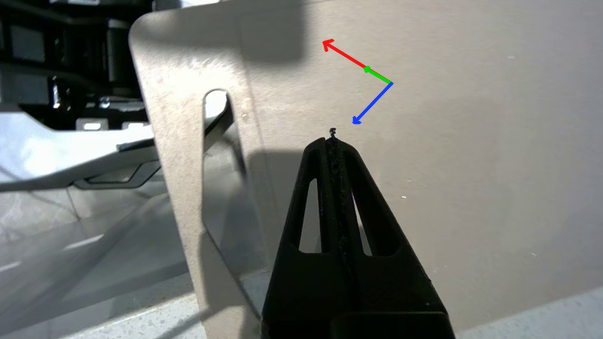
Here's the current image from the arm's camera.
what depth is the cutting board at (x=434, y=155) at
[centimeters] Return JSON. {"estimate_cm": 22.7}
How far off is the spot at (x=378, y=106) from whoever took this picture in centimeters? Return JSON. {"estimate_cm": 21.8}
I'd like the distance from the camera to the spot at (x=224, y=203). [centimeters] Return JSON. {"estimate_cm": 21.9}
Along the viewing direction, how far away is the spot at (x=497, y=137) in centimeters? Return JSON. {"estimate_cm": 23.2}
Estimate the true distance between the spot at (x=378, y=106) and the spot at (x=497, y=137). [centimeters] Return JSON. {"estimate_cm": 8.7}
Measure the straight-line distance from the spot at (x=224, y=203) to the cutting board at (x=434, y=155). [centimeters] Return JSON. {"estimate_cm": 14.1}
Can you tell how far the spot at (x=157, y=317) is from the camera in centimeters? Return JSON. {"estimate_cm": 21.7}
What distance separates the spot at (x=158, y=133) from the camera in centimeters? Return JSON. {"estimate_cm": 20.1}
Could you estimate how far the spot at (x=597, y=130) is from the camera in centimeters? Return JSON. {"estimate_cm": 24.3}
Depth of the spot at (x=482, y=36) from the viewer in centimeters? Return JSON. {"estimate_cm": 22.3}
